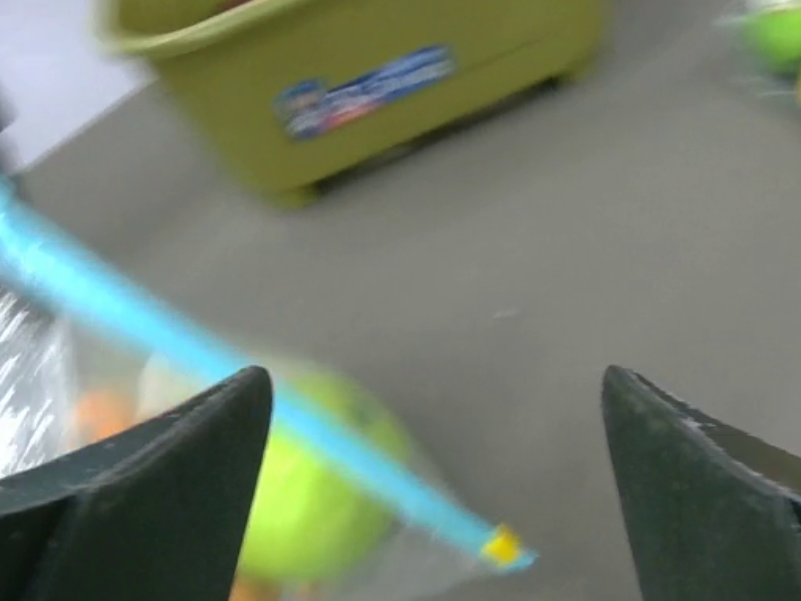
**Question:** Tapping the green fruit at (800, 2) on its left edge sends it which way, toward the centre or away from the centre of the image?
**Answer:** away from the centre

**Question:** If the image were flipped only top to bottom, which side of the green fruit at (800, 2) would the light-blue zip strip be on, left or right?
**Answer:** left

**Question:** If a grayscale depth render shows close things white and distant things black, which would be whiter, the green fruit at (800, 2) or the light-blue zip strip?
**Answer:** the light-blue zip strip

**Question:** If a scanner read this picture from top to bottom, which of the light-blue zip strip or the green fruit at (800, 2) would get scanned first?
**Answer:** the green fruit

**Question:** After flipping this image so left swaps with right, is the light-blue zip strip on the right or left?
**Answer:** right

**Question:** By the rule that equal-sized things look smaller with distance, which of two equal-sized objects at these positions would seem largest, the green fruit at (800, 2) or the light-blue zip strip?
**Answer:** the light-blue zip strip

